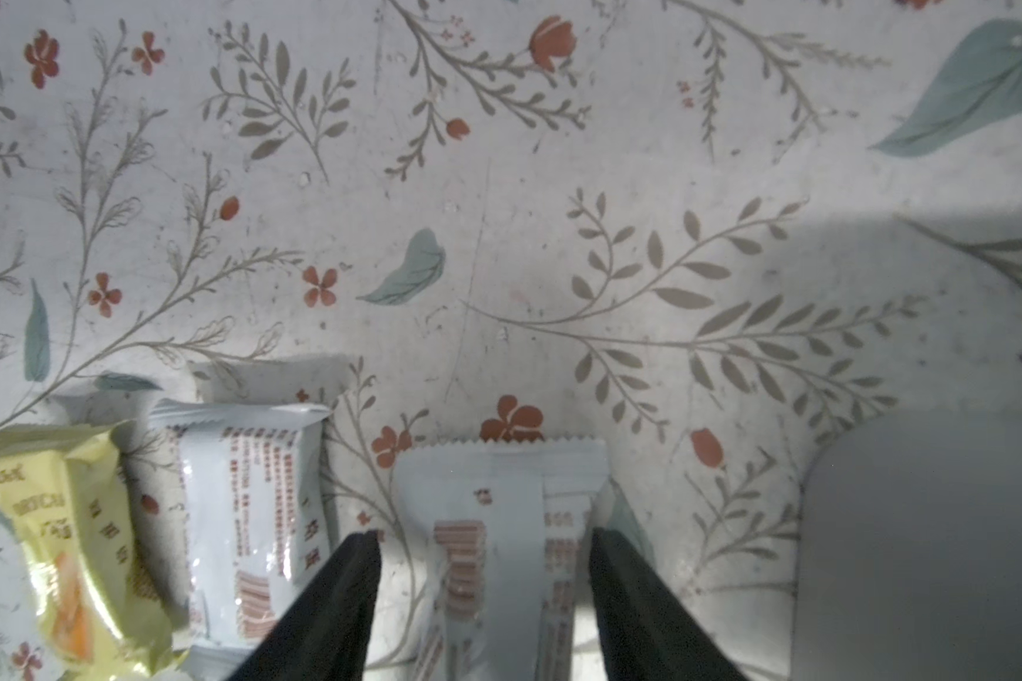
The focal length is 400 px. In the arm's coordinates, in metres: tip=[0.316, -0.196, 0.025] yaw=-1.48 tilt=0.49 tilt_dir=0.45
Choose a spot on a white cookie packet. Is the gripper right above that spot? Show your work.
White cookie packet: pixel (483, 483)
Spot straight below the gripper: (479, 552)
Offset right in the picture ≈ 0.001 m
Offset up in the picture ≈ 0.014 m
Picture right, in the arm's axes = (cos(yaw), sin(yaw)) = (cos(-1.48), sin(-1.48)) = (0.091, -0.996)
Picture up, in the arm's axes = (-sin(yaw), cos(yaw)) = (0.996, 0.091)
Move = offset right × picture right + offset up × picture up = 0.001 × (0.091, -0.996) + 0.014 × (0.996, 0.091) = (0.014, 0.000) m
Target = tip + move = (0.316, -0.196) + (0.014, 0.000) = (0.330, -0.196) m
Length of the move = √(0.014² + 0.000²) = 0.014 m
Lined up (within 0.02 m)? 0.014 < 0.02, so yes
